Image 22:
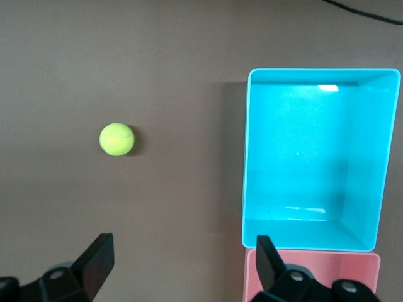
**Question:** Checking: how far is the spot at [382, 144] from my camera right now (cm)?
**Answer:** 41.5

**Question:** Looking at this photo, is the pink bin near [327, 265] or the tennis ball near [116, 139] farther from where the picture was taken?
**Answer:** pink bin

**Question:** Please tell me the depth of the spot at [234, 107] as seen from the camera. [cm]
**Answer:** 50.7

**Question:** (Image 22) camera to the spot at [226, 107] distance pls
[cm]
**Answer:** 50.8

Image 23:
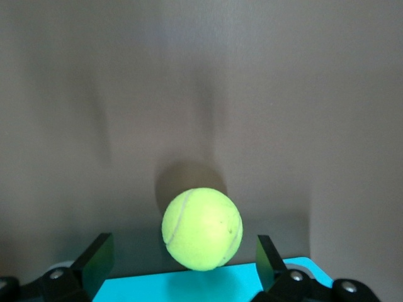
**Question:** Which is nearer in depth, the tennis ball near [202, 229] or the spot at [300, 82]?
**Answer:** tennis ball near [202, 229]

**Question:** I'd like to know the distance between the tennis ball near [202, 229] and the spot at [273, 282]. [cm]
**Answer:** 7.7

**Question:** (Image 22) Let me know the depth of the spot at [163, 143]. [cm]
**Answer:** 52.8

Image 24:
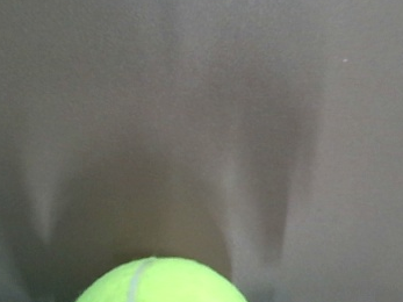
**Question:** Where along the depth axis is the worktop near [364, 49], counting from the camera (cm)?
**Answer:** 16.5

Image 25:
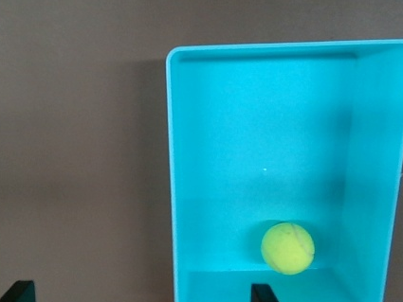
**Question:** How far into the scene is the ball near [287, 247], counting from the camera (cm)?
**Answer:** 46.5

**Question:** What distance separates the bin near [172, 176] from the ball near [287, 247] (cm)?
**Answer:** 18.4

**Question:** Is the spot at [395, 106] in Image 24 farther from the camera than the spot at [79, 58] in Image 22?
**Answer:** no

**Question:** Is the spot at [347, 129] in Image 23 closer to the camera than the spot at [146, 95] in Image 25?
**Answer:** yes

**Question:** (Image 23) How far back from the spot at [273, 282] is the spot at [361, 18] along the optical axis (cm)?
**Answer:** 10.9

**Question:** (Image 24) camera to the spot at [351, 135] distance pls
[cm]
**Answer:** 17.1

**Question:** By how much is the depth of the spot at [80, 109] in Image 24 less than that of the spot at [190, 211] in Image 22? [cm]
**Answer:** 39.7

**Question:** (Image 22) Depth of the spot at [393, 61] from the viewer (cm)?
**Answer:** 47.8

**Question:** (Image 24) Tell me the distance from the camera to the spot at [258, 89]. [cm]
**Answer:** 16.2

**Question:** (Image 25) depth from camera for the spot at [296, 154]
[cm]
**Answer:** 49.5

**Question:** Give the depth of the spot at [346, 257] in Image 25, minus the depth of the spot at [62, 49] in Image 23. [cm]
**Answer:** 30.9

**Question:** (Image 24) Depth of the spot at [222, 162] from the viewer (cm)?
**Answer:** 16.5

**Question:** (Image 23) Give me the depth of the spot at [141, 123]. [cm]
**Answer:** 21.7

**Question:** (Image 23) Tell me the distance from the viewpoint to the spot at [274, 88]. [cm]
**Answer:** 22.3

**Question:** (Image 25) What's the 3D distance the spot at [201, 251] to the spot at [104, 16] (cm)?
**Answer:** 33.8

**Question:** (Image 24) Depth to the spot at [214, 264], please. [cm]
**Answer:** 17.3

